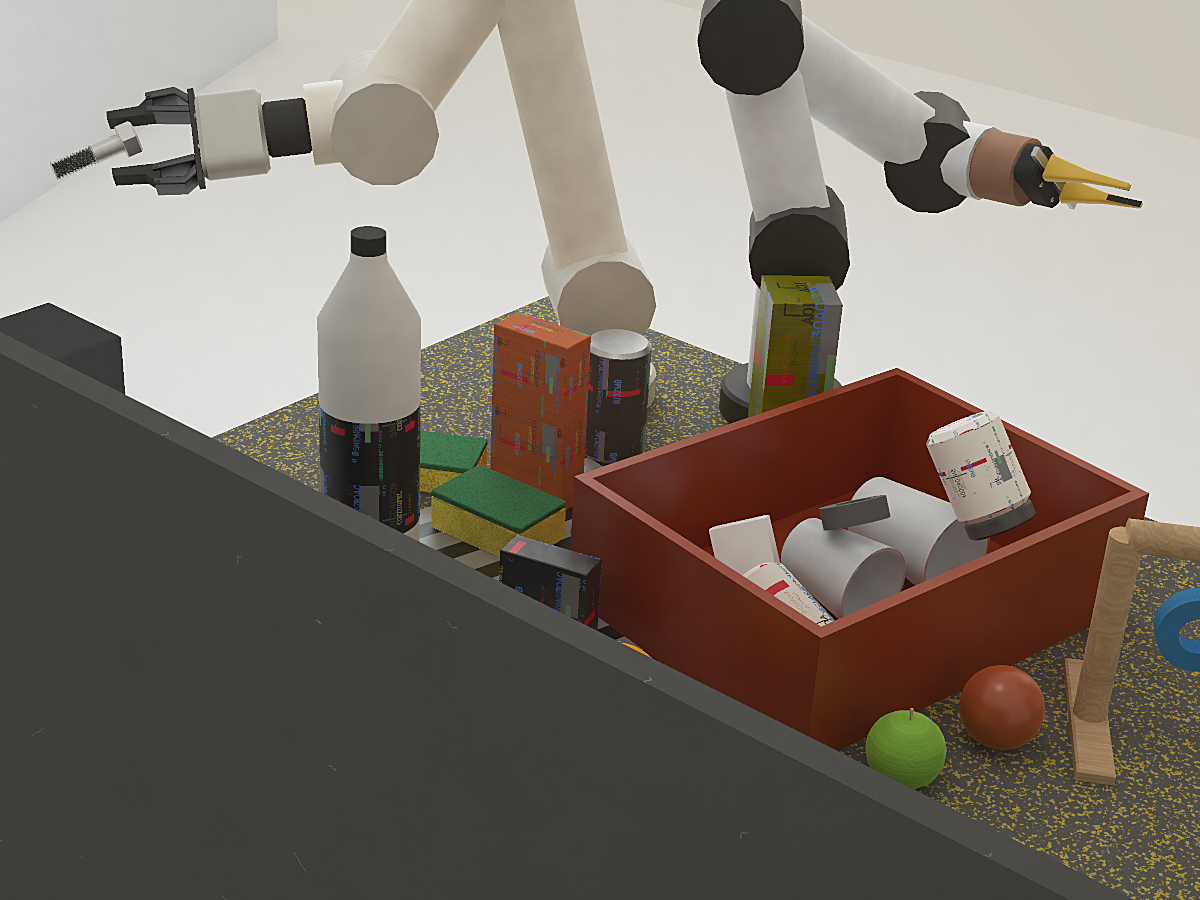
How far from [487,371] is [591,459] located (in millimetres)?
229

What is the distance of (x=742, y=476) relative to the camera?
1740 mm

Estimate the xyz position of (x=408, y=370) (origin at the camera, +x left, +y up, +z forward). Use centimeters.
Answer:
(16.2, 6.7, 160.1)

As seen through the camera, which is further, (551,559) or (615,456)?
(615,456)

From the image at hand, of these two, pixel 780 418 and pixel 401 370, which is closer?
pixel 401 370

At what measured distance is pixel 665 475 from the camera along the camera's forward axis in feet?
5.481

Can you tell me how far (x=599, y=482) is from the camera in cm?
162.0

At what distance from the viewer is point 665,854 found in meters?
1.005

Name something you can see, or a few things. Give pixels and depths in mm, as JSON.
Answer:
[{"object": "jar", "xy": [981, 475], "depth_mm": 1594}, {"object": "sponge", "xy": [495, 510], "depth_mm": 1714}]

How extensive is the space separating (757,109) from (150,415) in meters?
0.817

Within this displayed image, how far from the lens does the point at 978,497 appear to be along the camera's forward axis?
1.598 meters

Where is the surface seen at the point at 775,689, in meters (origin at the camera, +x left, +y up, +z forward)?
(-0.137, -0.187, 1.470)

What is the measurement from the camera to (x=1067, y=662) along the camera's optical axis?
1.598 meters

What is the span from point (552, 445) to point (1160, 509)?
2.350 meters

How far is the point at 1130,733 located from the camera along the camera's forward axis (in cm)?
153.2

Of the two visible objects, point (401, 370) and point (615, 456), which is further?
point (615, 456)

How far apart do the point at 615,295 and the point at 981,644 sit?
1.848 ft

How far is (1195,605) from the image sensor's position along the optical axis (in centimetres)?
147.3
